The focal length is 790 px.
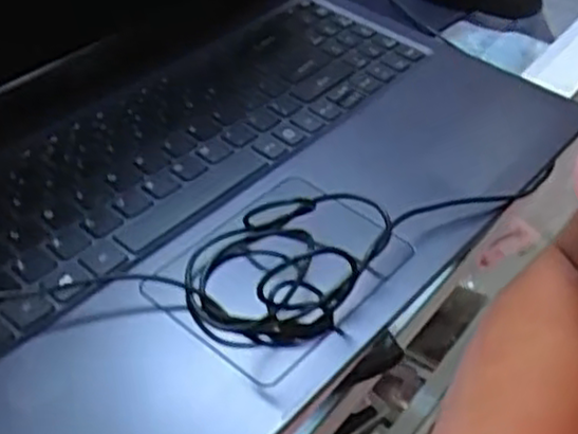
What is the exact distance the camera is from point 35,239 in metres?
0.36

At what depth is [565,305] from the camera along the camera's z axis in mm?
369

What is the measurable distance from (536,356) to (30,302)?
224 millimetres

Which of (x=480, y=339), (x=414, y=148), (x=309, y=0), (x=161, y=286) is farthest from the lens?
(x=309, y=0)

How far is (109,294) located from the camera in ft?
1.10

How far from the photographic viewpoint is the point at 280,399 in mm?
312

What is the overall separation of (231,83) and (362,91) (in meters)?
0.08

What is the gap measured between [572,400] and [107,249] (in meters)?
0.22

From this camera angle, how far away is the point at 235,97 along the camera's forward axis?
433 mm

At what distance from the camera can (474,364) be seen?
36.1cm

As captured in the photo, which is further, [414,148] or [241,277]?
[414,148]

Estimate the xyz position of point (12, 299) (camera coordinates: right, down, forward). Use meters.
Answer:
(-0.116, 0.034, 0.332)

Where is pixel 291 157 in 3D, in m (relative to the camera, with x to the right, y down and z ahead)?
(0.001, -0.031, 0.411)

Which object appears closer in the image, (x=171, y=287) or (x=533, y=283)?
(x=171, y=287)

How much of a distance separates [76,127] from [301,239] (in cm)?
13.8

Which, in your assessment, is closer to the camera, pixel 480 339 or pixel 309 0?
pixel 480 339

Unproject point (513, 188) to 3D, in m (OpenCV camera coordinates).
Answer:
(0.114, -0.014, 0.397)

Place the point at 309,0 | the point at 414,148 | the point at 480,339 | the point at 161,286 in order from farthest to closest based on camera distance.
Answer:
the point at 309,0
the point at 414,148
the point at 480,339
the point at 161,286

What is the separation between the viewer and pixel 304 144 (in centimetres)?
42.1

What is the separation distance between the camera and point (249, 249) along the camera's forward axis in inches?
14.26

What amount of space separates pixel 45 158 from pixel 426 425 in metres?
0.55

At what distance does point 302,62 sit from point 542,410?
237 mm

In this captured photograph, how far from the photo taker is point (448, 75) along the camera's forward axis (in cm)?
47.5
